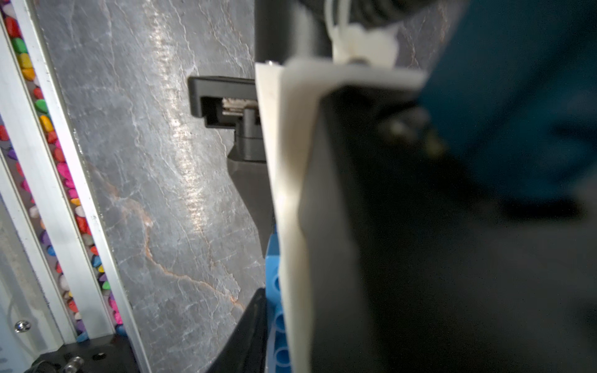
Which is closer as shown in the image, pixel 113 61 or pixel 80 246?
pixel 113 61

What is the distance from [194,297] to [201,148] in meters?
0.125

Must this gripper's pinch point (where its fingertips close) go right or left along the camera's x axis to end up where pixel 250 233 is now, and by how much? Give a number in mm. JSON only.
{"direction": "left", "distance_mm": 44}

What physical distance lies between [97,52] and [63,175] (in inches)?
3.46

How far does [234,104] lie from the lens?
0.086 m

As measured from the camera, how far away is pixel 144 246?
0.565 feet

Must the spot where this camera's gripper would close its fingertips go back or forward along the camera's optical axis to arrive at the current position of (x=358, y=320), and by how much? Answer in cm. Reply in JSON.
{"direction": "back", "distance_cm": 6.8}

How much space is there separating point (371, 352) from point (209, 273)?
7.53 inches

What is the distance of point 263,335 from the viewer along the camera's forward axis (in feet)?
0.256

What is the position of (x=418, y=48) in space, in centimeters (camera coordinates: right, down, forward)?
(9.7, -10.1, 17.1)

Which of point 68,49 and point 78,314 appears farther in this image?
point 78,314

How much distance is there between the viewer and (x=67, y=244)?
0.541 ft

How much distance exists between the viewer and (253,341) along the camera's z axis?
6.9 cm

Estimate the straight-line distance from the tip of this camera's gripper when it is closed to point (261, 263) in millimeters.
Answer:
103

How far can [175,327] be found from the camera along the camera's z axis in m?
0.191

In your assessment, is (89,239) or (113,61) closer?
(113,61)

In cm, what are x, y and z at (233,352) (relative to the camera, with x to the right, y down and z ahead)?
(-2.0, 4.7, 6.2)

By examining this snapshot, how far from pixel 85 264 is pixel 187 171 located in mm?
110

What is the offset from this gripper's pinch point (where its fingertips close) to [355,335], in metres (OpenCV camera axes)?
(0.007, -0.032, -0.068)

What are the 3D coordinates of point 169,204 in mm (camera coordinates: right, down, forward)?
(-105, 18, 168)

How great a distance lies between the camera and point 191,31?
147mm

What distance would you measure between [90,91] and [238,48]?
4.20 inches

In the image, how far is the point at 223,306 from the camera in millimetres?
193

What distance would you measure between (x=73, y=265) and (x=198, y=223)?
0.103 meters

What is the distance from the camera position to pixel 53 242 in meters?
0.163
